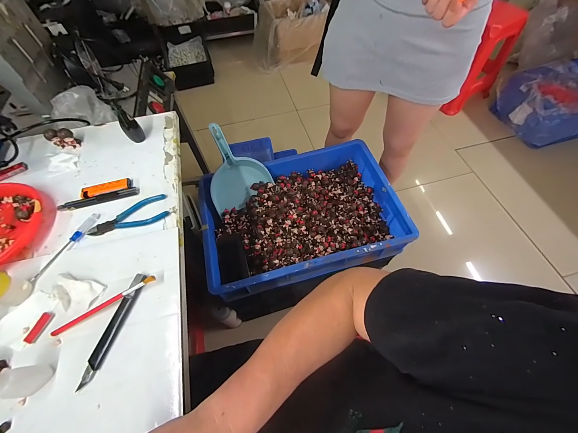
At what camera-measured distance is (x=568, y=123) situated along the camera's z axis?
1.255 meters

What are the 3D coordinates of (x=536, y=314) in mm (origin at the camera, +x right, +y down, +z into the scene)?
(146, 58, 150)

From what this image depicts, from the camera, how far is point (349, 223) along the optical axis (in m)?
0.787

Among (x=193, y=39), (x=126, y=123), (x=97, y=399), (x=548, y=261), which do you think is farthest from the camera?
(x=193, y=39)

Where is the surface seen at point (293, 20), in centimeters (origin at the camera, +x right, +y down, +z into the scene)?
(3.3, -129.3, 166.8)

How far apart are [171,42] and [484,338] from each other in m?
2.290

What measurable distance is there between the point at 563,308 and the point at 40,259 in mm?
595

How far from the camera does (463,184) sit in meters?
1.425

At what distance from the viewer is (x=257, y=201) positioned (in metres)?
0.848

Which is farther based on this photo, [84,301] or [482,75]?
[482,75]

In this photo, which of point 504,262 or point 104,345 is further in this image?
point 504,262

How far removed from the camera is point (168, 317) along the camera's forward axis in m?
0.354

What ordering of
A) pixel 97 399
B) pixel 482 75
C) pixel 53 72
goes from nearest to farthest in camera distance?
1. pixel 97 399
2. pixel 53 72
3. pixel 482 75

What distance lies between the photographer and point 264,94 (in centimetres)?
167.8

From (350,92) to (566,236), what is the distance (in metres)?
1.192

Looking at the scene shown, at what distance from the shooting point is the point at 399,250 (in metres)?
0.777

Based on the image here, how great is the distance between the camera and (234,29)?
6.329 ft

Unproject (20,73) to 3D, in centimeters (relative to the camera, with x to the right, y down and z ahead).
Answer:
(-52.8, -28.2, 49.9)

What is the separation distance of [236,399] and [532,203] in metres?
1.571

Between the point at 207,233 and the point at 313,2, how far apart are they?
6.291 ft

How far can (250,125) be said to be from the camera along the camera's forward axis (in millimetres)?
1608

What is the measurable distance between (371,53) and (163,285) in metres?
0.683

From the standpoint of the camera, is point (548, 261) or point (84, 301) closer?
point (84, 301)
